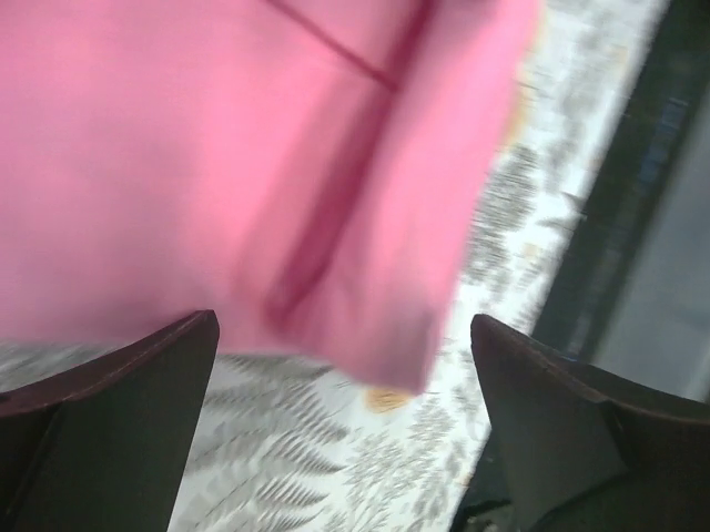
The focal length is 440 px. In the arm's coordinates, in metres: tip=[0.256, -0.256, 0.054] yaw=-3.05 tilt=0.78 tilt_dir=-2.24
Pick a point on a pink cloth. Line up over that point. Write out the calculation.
Pink cloth: at (270, 163)
Going straight down, the gripper lands at: (303, 295)
Offset right in the image: about -0.011 m
Offset up in the image: about 0.051 m
Image right, in the arm's axes = (cos(yaw), sin(yaw)) = (cos(-3.05), sin(-3.05)) = (-0.996, -0.091)
Image up, in the arm's axes = (-sin(yaw), cos(yaw)) = (0.091, -0.996)
Move = offset right * image right + offset up * image up = -0.011 * (-0.996, -0.091) + 0.051 * (0.091, -0.996) = (0.016, -0.050) m
Goal = tip + move = (0.256, -0.256) + (0.016, -0.050) = (0.272, -0.306) m
Distance to move = sqrt(0.016^2 + (-0.050)^2) = 0.052 m
Lined up to begin with (within 0.02 m)? 0.052 >= 0.02, so no
